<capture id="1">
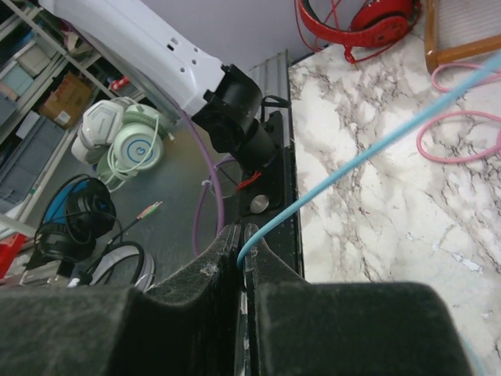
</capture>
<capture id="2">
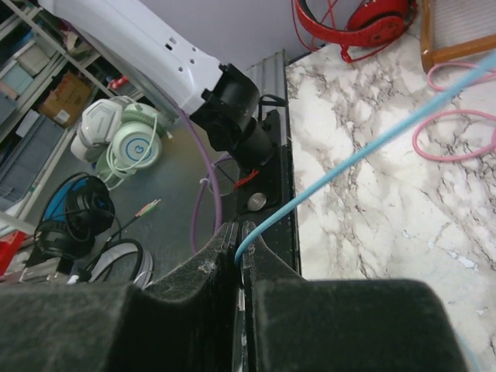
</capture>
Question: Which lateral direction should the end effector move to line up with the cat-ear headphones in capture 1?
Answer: right

